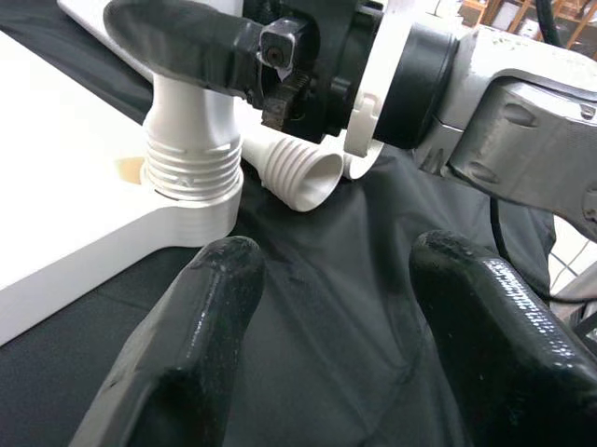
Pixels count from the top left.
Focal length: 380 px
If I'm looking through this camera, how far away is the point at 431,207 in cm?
31.6
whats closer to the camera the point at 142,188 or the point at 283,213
point at 142,188
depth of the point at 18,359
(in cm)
17.0
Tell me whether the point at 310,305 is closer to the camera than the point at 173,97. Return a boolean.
false
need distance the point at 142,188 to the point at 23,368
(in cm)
10.2
